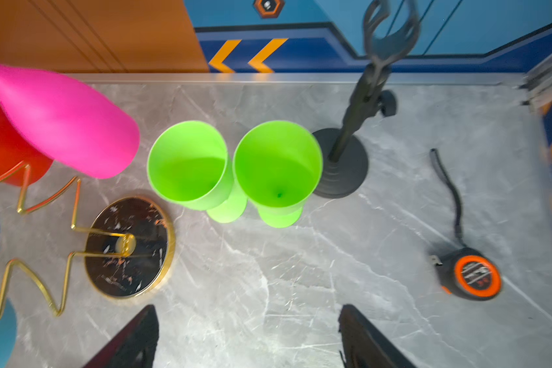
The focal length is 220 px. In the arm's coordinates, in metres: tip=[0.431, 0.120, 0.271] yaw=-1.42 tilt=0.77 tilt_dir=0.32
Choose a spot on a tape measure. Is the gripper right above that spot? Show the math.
Tape measure: at (468, 274)
Spot straight below the gripper: (273, 275)
Gap right in the picture ≈ 0.241 m
Gap up in the picture ≈ 0.002 m
Picture right, in the arm's axes = (cos(yaw), sin(yaw)) = (cos(-1.42), sin(-1.42)) = (0.150, -0.989)
Picture up, in the arm's axes = (-sin(yaw), cos(yaw)) = (0.989, 0.150)
Move = gap right · picture right + gap up · picture up = 0.241 · (0.150, -0.989) + 0.002 · (0.989, 0.150) = (0.038, -0.238) m
New position = tip + move = (0.431, 0.120) + (0.038, -0.238) = (0.469, -0.118) m
Length of the move = √(0.038² + (-0.238)²) = 0.241 m
Lined up (within 0.02 m)? 0.241 ≥ 0.02, so no
